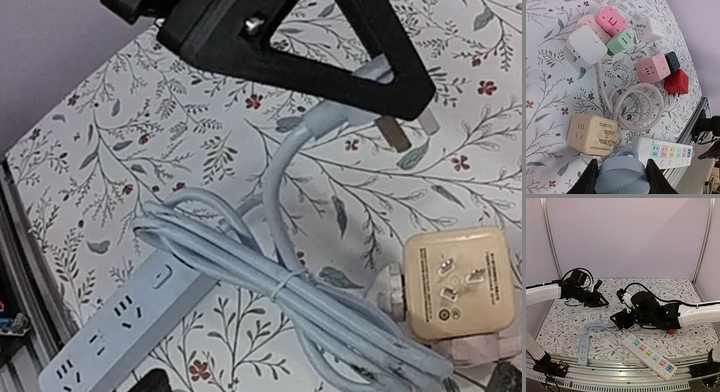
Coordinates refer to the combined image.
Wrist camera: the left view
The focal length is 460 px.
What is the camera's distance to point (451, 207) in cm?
30.1

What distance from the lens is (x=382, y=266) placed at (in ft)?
0.978

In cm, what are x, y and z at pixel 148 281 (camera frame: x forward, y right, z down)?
(33.0, -8.3, 6.3)

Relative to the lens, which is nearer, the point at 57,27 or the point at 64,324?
the point at 64,324

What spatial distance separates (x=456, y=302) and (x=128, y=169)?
1.051 feet

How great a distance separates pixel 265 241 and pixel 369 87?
0.209 meters

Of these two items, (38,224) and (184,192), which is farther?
(38,224)

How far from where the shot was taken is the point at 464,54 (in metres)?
0.363

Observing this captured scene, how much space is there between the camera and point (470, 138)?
322 mm

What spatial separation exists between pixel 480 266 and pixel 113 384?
26.3 cm

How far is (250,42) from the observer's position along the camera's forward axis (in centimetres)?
13.4

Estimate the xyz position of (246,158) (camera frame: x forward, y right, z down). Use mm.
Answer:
(385, -12, -32)

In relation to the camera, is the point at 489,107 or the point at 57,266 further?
the point at 57,266

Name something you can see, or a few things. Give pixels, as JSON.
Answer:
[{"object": "trailing cable", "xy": [273, 189]}]

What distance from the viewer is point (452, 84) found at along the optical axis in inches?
13.88

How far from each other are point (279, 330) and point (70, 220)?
0.780ft

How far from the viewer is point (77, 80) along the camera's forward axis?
0.584m

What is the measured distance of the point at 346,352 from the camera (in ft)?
0.665
